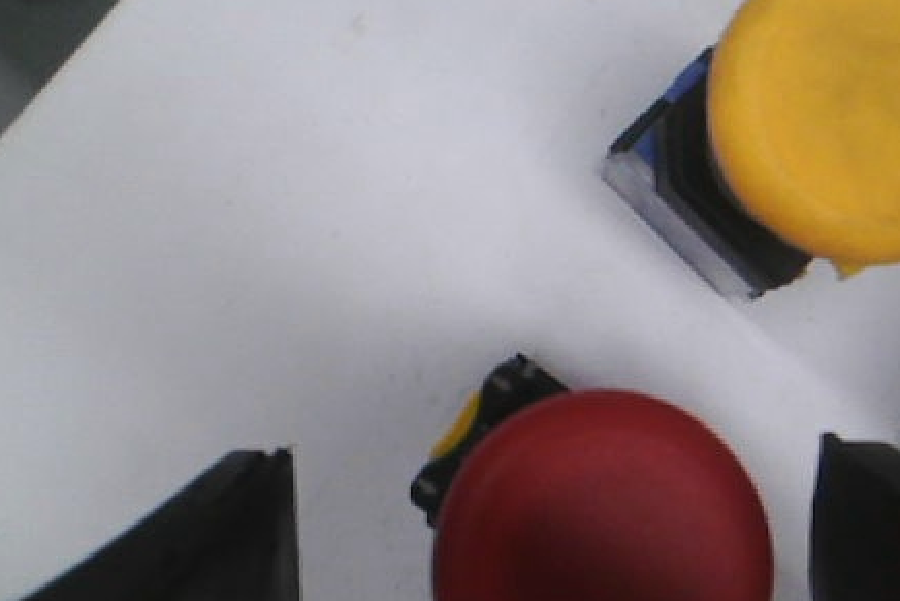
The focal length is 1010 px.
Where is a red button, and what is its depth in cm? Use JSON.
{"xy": [603, 556], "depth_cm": 11.1}
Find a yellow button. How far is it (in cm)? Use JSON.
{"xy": [865, 91], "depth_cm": 11.8}
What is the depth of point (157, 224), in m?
0.182
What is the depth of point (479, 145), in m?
0.189
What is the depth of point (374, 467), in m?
0.184
